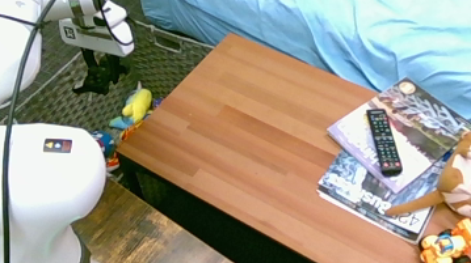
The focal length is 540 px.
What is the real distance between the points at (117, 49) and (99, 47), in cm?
5.8
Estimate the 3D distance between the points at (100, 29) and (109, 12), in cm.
4.4
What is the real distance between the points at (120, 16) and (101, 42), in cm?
8.6
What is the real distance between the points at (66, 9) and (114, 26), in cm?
14.2
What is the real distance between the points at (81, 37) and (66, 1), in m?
0.20
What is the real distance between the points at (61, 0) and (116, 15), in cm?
15.4
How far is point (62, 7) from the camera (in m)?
1.09
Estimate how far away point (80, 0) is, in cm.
109.1
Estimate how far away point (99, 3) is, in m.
1.11
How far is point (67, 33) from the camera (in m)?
1.30
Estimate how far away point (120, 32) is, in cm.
122.0
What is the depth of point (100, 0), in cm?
110.9
